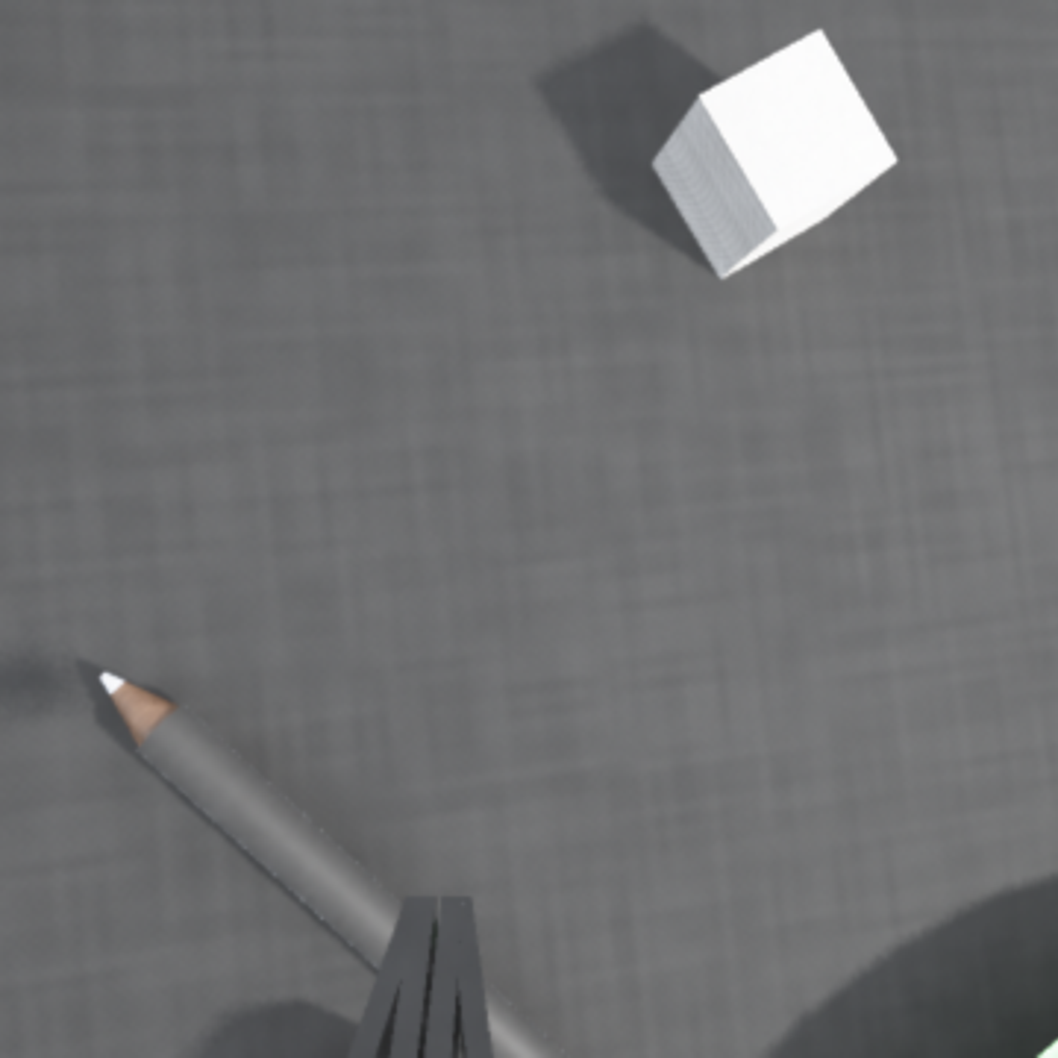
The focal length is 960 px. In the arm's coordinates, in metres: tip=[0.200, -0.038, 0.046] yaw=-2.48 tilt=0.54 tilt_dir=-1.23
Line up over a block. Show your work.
Block: at (771, 154)
Going straight down, the gripper lands at: (408, 807)
Error right in the picture ≈ 0.058 m
Error up in the picture ≈ 0.109 m
Picture right, in the arm's axes = (cos(yaw), sin(yaw)) = (cos(-2.48), sin(-2.48)) = (-0.789, -0.614)
Picture up, in the arm's axes = (-sin(yaw), cos(yaw)) = (0.614, -0.789)
Move = error right × picture right + error up × picture up = 0.058 × (-0.789, -0.614) + 0.109 × (0.614, -0.789) = (0.021, -0.122) m
Goal = tip + move = (0.200, -0.038) + (0.021, -0.122) = (0.221, -0.160) m
Length of the move = √(0.021² + (-0.122)²) = 0.124 m
Lined up before moving (within 0.02 m)? 0.124 ≥ 0.02, so no
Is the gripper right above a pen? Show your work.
Pen: at (289, 844)
Going straight down, the gripper lands at: (408, 807)
Error right in the picture ≈ -0.019 m
Error up in the picture ≈ -0.003 m
Picture right, in the arm's axes = (cos(yaw), sin(yaw)) = (cos(-2.48), sin(-2.48)) = (-0.789, -0.614)
Picture up, in the arm's axes = (-sin(yaw), cos(yaw)) = (0.614, -0.789)
Move = error right × picture right + error up × picture up = -0.019 × (-0.789, -0.614) + (-0.003) × (0.614, -0.789) = (0.013, 0.014) m
Goal = tip + move = (0.200, -0.038) + (0.013, 0.014) = (0.213, -0.024) m
Length of the move = √(0.013² + 0.014²) = 0.019 m
Lined up (within 0.02 m)? 0.019 < 0.02, so yes
